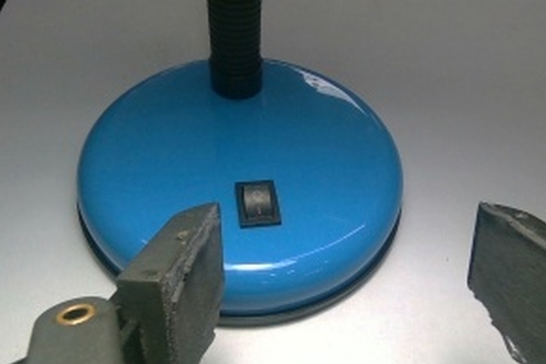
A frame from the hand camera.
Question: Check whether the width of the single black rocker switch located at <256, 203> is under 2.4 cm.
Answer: Yes.

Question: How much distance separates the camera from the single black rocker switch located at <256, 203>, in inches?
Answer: 5.9 in.

